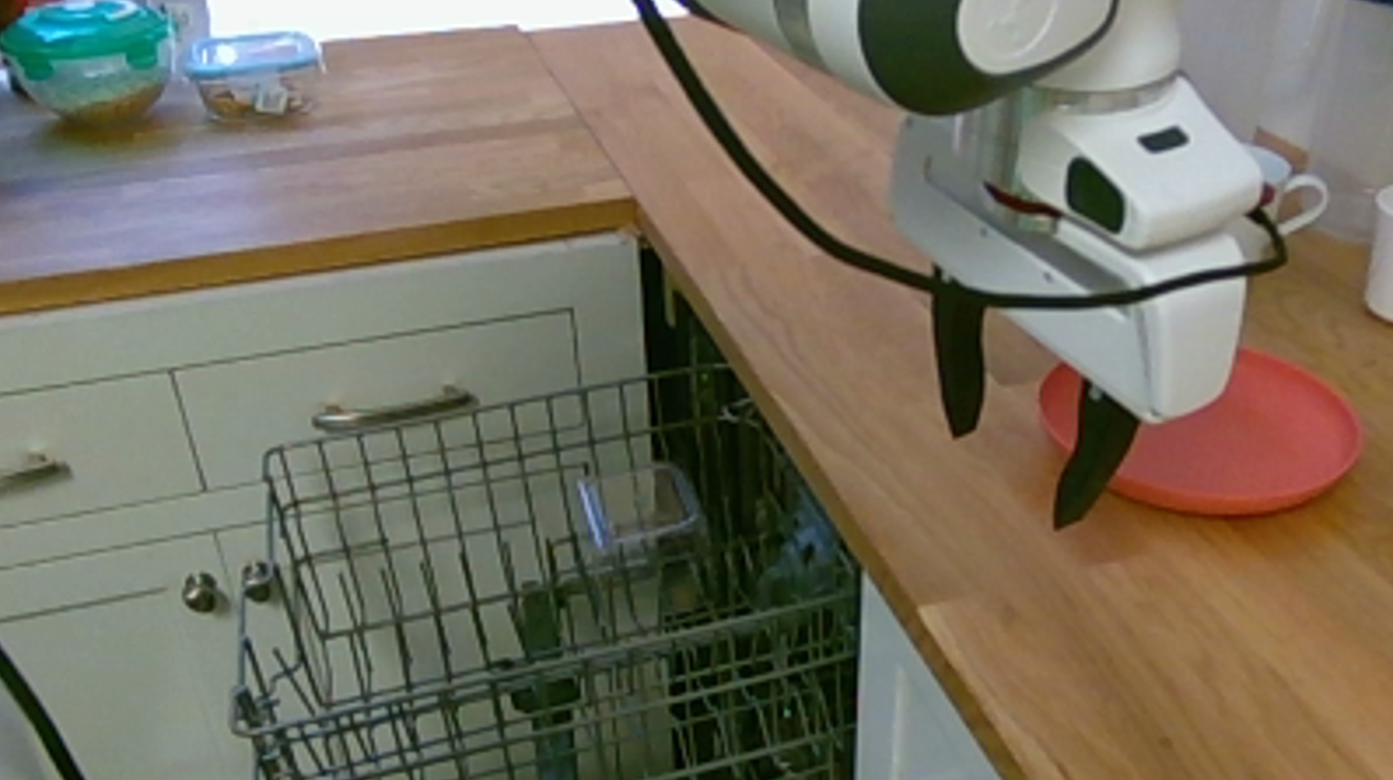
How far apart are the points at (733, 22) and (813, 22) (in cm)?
6.1
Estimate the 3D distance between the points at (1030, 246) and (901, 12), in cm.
17.8
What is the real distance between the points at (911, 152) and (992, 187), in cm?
7.7
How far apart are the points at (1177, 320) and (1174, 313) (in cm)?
0.4
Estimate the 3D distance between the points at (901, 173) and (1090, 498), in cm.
17.9
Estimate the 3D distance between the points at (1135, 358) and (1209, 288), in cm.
4.2
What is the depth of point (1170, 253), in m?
0.516
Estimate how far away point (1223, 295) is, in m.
0.528
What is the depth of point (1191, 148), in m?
0.519
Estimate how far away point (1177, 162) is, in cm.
51.3
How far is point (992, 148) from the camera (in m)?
0.544
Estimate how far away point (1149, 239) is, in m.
0.503
